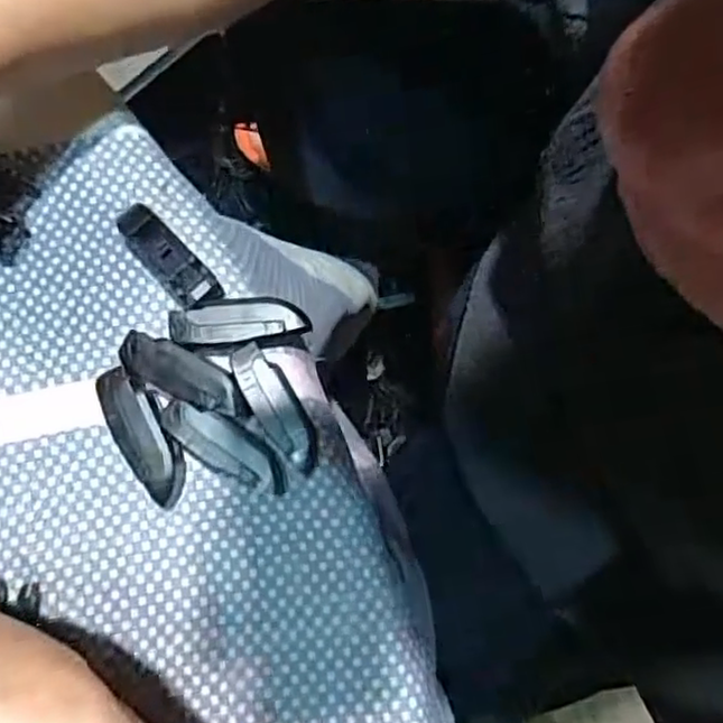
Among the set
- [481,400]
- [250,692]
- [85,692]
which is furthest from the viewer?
[481,400]

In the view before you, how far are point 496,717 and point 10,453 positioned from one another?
0.441 meters

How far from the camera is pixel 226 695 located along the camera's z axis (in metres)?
0.294

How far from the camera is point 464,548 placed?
66.9cm

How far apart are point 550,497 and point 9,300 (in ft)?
1.083

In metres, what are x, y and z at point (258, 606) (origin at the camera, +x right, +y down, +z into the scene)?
(-0.040, 0.094, 0.299)

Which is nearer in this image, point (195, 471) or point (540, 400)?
point (195, 471)

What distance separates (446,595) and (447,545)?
0.139 ft

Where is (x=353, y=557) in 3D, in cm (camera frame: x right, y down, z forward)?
(-0.3, 7.6, 30.2)

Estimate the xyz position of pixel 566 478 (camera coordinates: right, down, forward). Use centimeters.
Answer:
(12.4, 7.0, 46.7)

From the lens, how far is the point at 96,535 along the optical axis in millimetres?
301

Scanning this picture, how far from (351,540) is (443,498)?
0.398m

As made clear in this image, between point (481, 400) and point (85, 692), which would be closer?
point (85, 692)

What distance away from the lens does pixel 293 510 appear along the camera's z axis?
0.303 m

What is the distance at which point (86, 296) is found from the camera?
314 millimetres

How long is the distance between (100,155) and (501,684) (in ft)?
1.626

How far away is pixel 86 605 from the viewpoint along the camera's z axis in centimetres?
29.9

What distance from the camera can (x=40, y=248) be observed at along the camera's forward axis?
0.318 meters

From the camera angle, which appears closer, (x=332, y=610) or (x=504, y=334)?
(x=332, y=610)

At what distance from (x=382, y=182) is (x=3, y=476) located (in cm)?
31.3

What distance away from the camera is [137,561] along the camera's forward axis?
0.989 ft

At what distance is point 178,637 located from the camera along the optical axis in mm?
298

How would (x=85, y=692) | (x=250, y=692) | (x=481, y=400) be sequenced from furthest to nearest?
(x=481, y=400)
(x=250, y=692)
(x=85, y=692)
